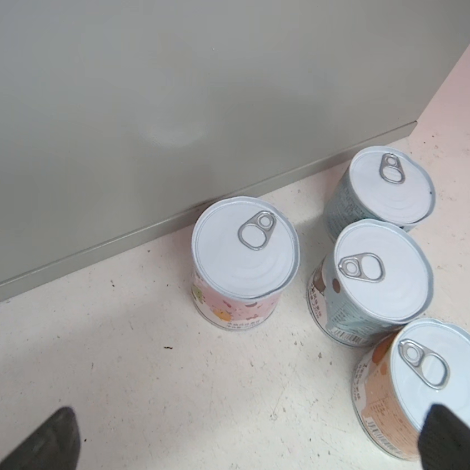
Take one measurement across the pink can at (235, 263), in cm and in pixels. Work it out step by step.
Physical size: about 7.1 cm
Endpoints: (194, 263), (299, 263)
Size in the image = 299 - 194 = 105 px
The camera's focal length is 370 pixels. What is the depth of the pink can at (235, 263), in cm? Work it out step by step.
Depth = focal length * physical size / size in the image = 370 * 7.1 / 105 = 25.0 cm
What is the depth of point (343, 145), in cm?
36.9
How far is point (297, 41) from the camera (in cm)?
22.5
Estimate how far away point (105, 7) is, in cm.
15.3
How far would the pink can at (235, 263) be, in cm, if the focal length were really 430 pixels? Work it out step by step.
Depth = focal length * physical size / size in the image = 430 * 7.1 / 105 = 29.1 cm
